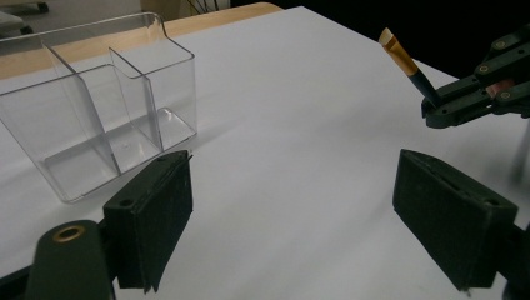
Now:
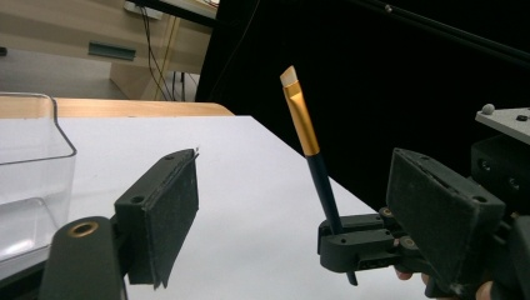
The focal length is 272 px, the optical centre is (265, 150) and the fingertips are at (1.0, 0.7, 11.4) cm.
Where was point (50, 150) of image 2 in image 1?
[166, 62]
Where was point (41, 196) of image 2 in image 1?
[167, 106]
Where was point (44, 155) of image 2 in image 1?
[161, 65]
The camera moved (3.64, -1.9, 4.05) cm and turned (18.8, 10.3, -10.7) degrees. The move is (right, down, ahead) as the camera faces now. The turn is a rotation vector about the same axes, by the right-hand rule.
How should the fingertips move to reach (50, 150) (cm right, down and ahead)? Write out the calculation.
Same point in image 1: (166, 62)
Lens distortion: small
Without the rotation = (166, 62) rotated by (-18.8, -10.3, 10.7) degrees = (125, 129)
Shift in x = 125 - 50 = 75 px
Pixels from centre = 125 - 265 = -140 px
Depth = (focal length × move right - pixels from centre × move ahead) / shift = (272 × 3.64 - (-140) × 4.05) / 75 = (990.08 - (-567)) / 75 = 1557.08 / 75 = 20.8 cm
Right of the camera ≈ -16.6 cm
Down from the camera ≈ 0.0 cm
From the fingertips = (right, down, depth) - fingertips = (-16.6, 0.0, 20.8) - (1.0, 0.7, 11.4) = (-17.6, -0.7, 9.4) cm
If I closed now, would that point be between the fingertips? no
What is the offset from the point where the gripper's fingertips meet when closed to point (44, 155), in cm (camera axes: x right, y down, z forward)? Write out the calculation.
Same point in image 1: (161, 65)
Lens distortion: small
Without the rotation = (161, 65) rotated by (-18.8, -10.3, 10.7) degrees = (119, 131)
Shift in x = 119 - 44 = 75 px
Pixels from centre = 119 - 265 = -146 px
Depth = (focal length × move right - pixels from centre × move ahead) / shift = (272 × 3.64 - (-146) × 4.05) / 75 = (990.08 - (-591.3)) / 75 = 1581.38 / 75 = 21.1 cm
Right of the camera ≈ -17.3 cm
Down from the camera ≈ 0.4 cm
From the fingertips = (right, down, depth) - fingertips = (-17.3, 0.4, 21.1) - (1.0, 0.7, 11.4) = (-18.3, -0.3, 9.7) cm
If I closed now, would that point be between the fingertips? no
